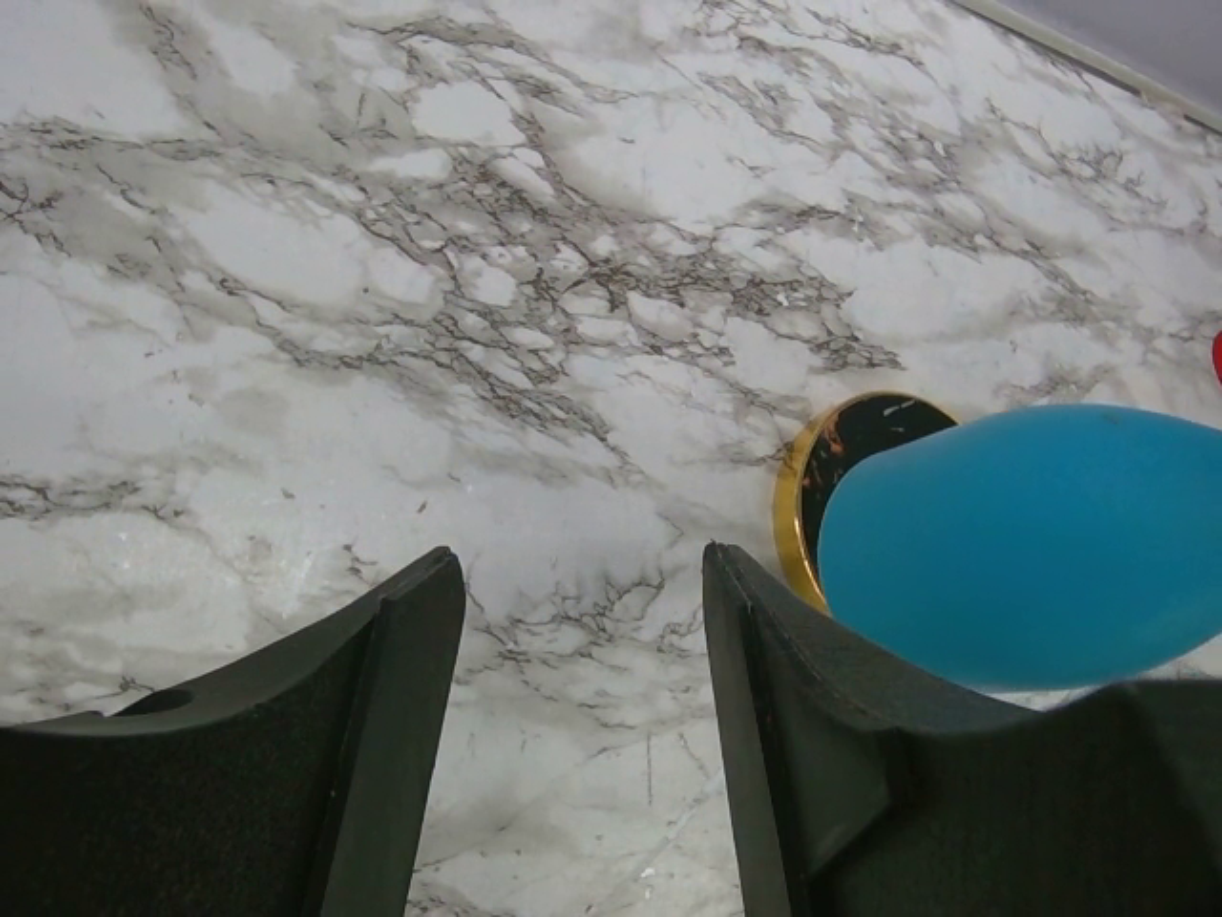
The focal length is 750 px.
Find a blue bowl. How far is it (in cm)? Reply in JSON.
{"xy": [1032, 545], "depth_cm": 18.5}
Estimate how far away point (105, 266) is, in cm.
30.7
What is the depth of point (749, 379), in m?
0.414
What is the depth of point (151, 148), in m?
0.325
